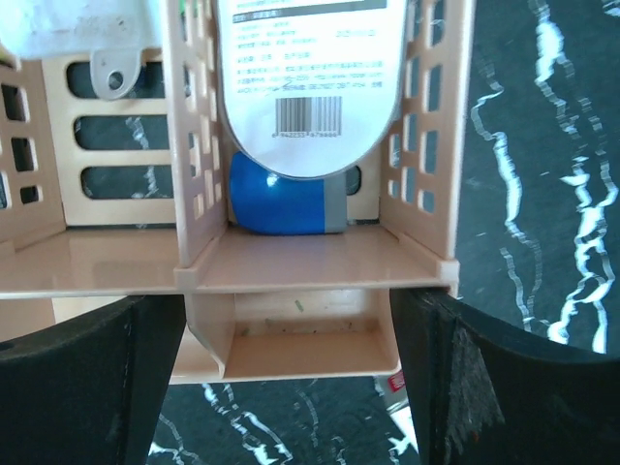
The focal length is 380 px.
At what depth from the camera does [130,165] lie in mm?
195

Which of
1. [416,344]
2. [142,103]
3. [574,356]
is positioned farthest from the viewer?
[142,103]

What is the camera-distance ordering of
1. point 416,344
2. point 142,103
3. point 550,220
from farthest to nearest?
point 550,220, point 142,103, point 416,344

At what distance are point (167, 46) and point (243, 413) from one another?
0.645 feet

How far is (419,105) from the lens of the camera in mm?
149

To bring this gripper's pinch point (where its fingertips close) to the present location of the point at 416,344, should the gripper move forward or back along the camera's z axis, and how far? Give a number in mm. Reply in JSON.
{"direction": "back", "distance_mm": 32}

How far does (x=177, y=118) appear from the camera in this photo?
0.113 m

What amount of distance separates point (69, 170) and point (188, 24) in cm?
10.8

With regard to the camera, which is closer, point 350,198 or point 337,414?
point 350,198

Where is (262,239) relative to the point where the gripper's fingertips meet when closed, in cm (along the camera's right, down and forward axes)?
(-1.4, -1.5, 2.4)

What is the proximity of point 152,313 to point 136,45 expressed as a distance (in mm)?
126

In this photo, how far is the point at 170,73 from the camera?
109 millimetres

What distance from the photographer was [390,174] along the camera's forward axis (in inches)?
7.32

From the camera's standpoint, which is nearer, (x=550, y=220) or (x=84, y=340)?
(x=84, y=340)

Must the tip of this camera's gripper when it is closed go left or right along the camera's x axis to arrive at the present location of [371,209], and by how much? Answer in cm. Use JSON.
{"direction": "right", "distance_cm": 4.1}

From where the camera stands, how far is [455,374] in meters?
0.089

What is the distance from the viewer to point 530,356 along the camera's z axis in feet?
0.208

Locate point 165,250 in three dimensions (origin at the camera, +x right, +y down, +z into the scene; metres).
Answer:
(-0.062, 0.006, 0.162)

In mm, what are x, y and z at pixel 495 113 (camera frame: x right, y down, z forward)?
(95, -63, 195)

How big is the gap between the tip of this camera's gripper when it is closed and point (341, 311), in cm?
7.2

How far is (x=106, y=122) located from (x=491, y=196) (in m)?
0.204

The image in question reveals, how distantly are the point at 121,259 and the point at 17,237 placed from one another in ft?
0.199

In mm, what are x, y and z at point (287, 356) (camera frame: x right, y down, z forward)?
(-12, 62, 194)

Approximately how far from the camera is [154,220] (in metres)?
0.202

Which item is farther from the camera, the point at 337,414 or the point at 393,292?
the point at 337,414

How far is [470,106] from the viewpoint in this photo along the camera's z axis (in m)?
0.194

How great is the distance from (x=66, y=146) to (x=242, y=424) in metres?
0.182
